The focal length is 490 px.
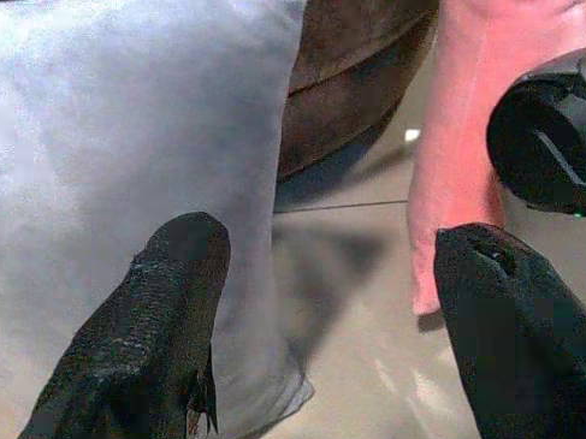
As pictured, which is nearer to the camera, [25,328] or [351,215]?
[25,328]

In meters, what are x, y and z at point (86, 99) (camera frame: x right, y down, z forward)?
(-0.094, -0.054, 0.219)

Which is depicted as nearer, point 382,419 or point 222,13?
point 222,13

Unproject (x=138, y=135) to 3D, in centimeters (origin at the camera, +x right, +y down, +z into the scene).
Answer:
(-7.3, -4.0, 23.0)

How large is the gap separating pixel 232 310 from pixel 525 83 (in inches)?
9.18

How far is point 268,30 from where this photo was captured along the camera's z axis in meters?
0.244

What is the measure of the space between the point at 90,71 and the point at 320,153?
0.434 metres

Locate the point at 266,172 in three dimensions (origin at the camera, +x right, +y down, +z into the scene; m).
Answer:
(-0.016, -0.028, 0.291)

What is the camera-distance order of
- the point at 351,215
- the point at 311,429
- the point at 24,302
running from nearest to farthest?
the point at 24,302 < the point at 311,429 < the point at 351,215

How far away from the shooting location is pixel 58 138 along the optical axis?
0.222 meters

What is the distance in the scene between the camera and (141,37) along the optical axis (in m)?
0.219

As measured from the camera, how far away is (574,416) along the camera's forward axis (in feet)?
0.203

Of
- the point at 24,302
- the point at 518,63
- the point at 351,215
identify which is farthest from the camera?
the point at 351,215

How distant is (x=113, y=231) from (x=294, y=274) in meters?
0.353

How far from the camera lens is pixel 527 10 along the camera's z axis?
1.188ft

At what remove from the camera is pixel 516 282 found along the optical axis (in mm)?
76

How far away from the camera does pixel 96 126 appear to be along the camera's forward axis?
0.732 ft

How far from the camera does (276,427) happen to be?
1.627 ft

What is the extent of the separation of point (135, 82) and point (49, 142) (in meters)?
0.048

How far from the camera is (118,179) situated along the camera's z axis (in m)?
0.234

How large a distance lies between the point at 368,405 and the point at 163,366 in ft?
1.588

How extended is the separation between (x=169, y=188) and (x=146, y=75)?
0.056 meters

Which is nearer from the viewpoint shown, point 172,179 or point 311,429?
point 172,179
